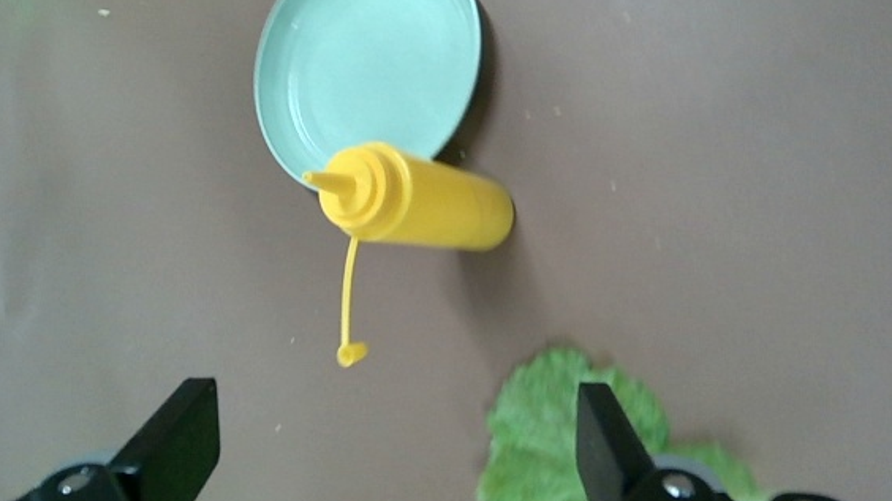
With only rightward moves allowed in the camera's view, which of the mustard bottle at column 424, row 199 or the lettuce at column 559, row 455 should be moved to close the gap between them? the mustard bottle
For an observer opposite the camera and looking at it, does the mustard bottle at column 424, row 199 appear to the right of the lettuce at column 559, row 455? yes
